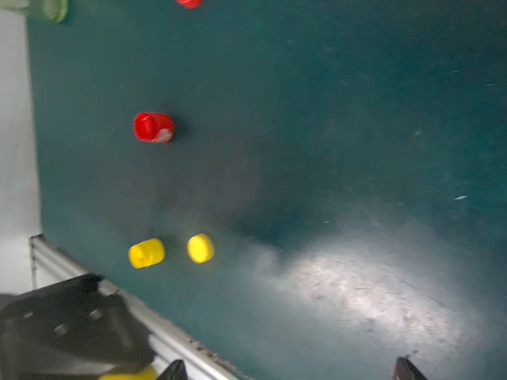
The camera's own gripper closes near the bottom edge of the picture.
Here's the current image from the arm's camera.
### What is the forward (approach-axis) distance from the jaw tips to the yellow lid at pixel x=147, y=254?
roughly 10 inches

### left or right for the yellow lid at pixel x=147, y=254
left

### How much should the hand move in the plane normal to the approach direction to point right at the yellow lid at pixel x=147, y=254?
left by 7 inches and down by 5 inches

